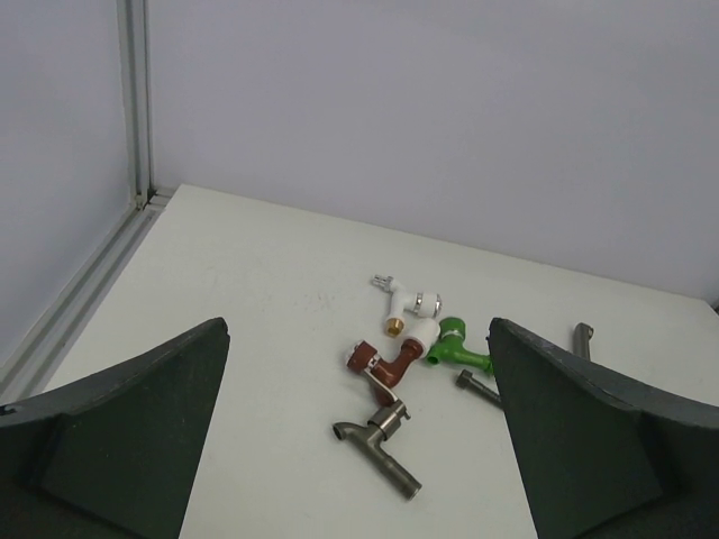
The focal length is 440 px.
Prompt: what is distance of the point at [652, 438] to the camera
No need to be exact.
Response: Approx. 6 centimeters.

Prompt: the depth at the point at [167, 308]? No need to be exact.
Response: Approx. 55 centimeters.

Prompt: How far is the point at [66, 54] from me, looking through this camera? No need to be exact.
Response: Approx. 49 centimeters.

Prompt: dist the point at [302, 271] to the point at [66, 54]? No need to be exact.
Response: Approx. 38 centimeters.

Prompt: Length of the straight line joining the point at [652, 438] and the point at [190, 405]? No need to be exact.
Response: Approx. 11 centimeters.

